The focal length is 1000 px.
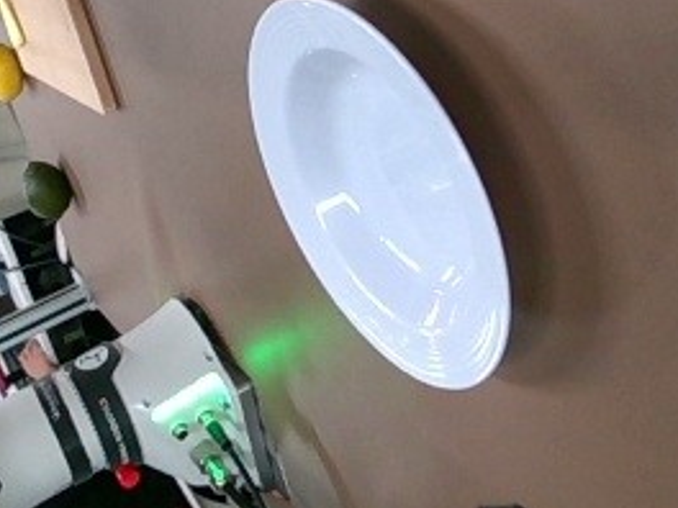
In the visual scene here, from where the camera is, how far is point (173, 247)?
103.0 centimetres

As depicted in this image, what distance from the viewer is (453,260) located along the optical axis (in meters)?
0.512

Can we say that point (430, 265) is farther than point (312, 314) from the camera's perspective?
No

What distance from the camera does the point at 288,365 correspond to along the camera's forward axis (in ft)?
2.845

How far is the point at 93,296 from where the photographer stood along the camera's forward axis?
1623 mm

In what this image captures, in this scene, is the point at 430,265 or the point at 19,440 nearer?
the point at 430,265

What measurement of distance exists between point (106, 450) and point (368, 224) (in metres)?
0.526

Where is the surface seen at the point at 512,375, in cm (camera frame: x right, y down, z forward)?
(8.9, 6.3, 53.7)

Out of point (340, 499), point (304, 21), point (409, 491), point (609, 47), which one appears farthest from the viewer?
point (340, 499)

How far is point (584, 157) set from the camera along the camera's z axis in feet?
1.341

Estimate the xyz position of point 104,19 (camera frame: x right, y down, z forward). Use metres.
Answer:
(-0.217, -0.216, 0.887)

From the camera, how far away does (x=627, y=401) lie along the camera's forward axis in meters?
0.459

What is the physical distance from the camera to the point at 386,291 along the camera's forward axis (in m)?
0.572

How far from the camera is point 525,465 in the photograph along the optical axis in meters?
0.570

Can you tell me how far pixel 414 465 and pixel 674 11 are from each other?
1.455ft

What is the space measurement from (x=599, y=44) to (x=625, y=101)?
2.3 centimetres

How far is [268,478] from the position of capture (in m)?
1.060

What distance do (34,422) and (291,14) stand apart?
619 millimetres

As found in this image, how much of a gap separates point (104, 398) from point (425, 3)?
2.141 ft

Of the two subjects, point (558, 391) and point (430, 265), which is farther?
point (430, 265)

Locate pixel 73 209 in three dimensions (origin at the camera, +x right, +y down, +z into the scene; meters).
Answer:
(-0.396, -0.067, 1.454)

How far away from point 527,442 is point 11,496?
1.948 feet

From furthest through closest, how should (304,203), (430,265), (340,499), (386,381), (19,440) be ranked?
(19,440)
(340,499)
(386,381)
(304,203)
(430,265)
